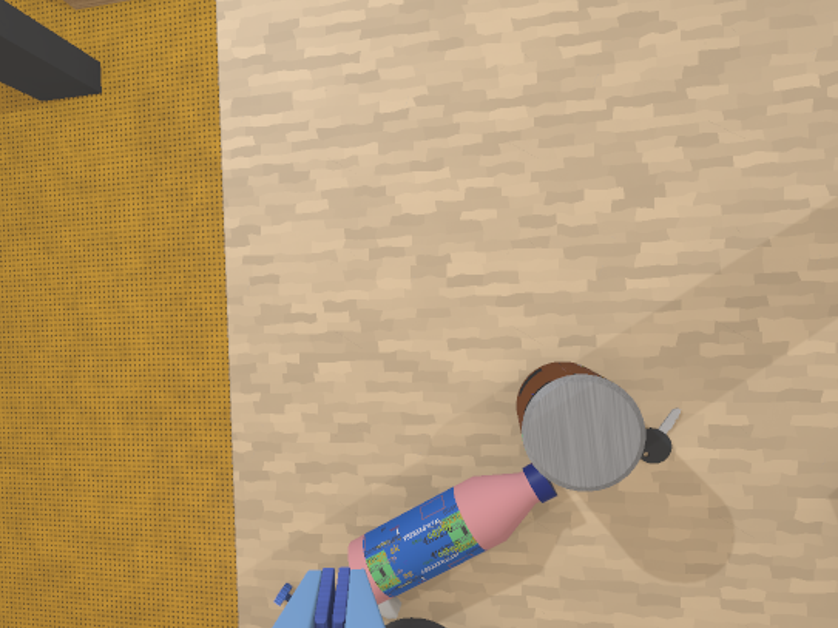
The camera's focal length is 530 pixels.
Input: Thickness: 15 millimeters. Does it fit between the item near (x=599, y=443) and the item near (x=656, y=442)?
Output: Yes.
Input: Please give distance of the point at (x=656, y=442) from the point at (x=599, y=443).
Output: 125 millimeters.
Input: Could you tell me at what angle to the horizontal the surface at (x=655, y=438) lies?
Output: 1°.
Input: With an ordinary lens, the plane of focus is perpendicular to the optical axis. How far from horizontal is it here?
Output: 8°.
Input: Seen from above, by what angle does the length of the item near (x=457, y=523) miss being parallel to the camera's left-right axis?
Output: 31°.
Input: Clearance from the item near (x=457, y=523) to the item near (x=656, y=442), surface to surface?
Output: 70 millimeters.
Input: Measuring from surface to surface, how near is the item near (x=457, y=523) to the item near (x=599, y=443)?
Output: 8 millimeters.
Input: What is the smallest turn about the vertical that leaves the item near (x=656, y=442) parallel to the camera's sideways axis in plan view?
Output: 78°.
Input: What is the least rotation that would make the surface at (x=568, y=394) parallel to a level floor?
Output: 0°.
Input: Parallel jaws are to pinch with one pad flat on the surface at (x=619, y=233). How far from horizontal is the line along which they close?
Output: 90°.
